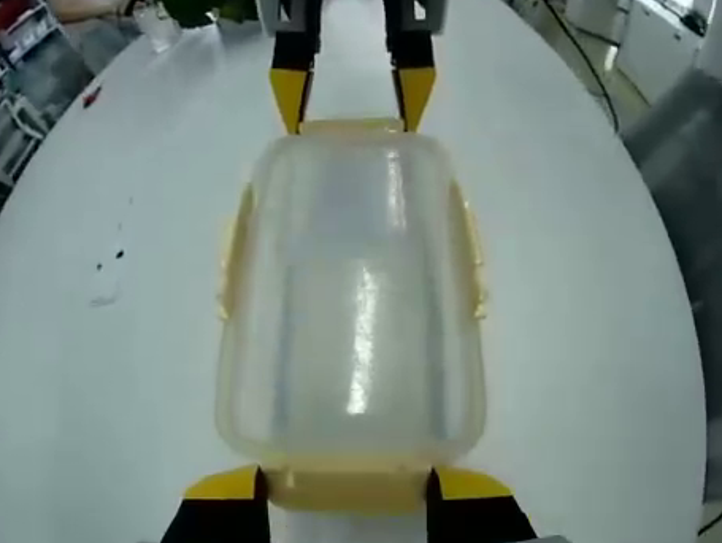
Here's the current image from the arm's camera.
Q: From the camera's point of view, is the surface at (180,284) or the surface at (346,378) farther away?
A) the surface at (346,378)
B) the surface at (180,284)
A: B
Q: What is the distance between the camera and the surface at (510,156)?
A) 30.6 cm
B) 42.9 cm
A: A
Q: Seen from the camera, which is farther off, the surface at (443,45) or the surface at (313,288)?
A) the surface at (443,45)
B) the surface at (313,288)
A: A
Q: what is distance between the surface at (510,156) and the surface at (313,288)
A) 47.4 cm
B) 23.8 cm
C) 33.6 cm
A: B
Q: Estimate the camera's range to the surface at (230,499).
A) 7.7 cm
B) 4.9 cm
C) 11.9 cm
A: A
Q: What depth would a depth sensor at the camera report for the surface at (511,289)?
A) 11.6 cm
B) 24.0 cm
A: B
